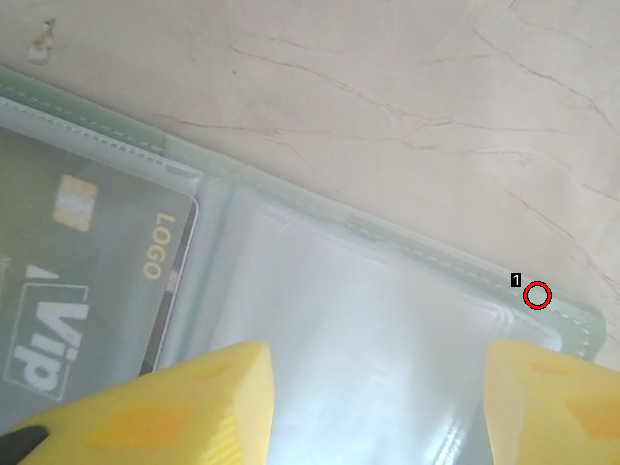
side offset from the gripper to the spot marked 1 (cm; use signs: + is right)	3.5
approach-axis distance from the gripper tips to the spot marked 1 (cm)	2.3
